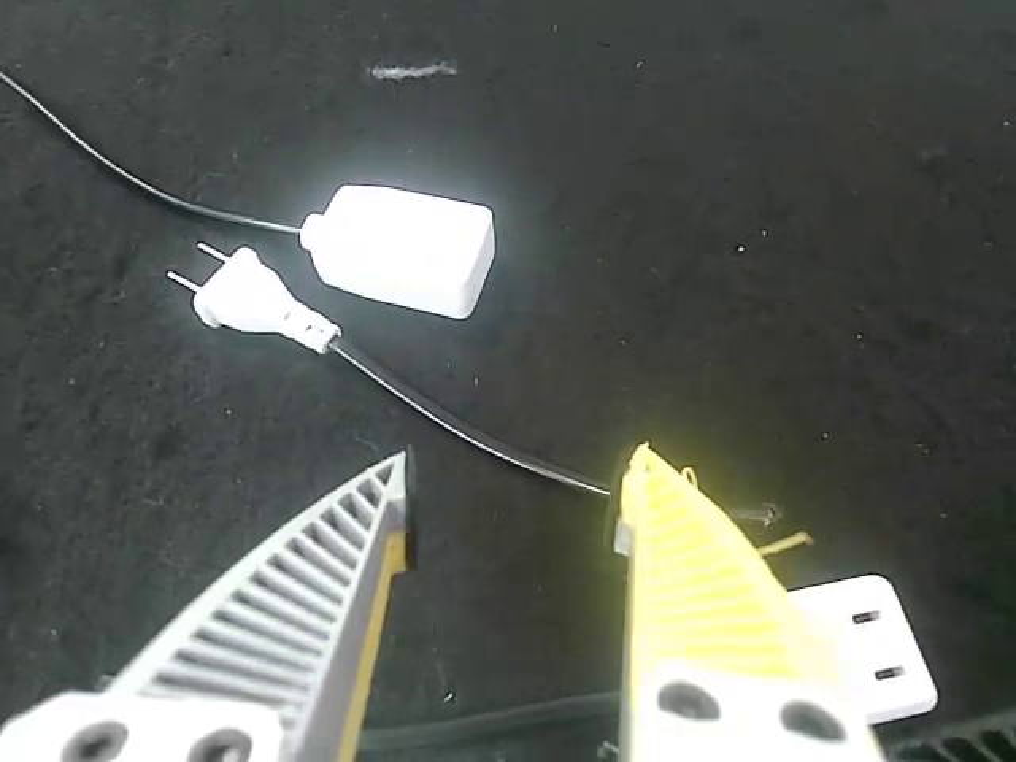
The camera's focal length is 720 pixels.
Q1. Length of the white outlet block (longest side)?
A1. around 5.7 cm

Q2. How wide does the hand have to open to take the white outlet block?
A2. around 3.3 cm

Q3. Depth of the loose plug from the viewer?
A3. around 20.5 cm

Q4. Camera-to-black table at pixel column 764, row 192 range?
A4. around 24.4 cm

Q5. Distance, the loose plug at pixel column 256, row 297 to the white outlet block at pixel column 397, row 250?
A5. around 4.2 cm

